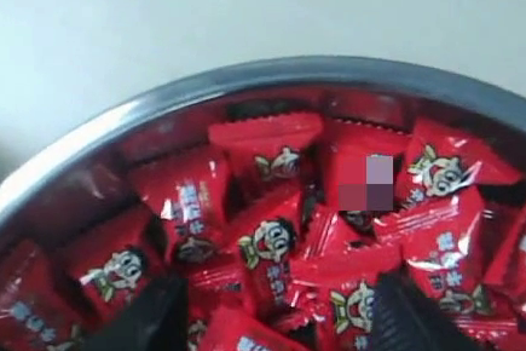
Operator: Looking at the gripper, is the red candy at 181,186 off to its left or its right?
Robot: left
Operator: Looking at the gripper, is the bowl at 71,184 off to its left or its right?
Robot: left
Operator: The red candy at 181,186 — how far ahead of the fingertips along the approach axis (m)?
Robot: 0.054
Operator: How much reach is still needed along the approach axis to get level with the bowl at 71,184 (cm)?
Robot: 4.7
